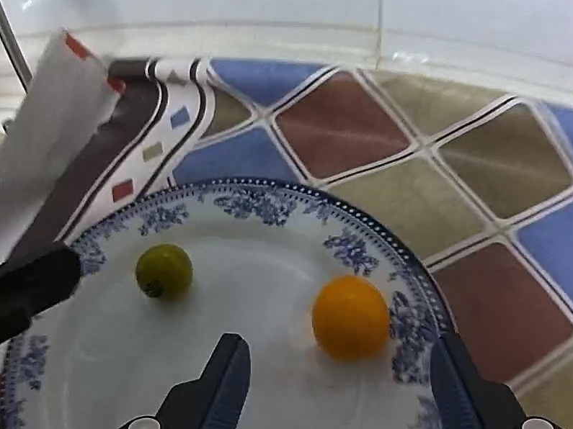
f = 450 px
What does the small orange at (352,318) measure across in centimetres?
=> 3.2 cm.
